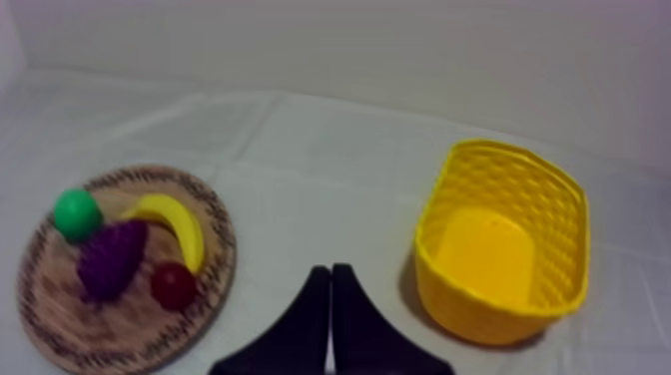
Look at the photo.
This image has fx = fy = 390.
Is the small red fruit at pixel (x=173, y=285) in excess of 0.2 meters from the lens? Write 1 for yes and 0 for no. 1
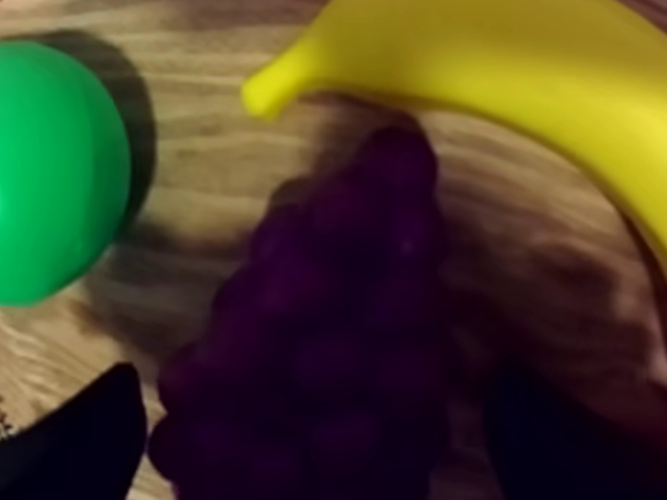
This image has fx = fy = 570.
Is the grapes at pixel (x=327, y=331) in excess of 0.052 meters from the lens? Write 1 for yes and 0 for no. 1
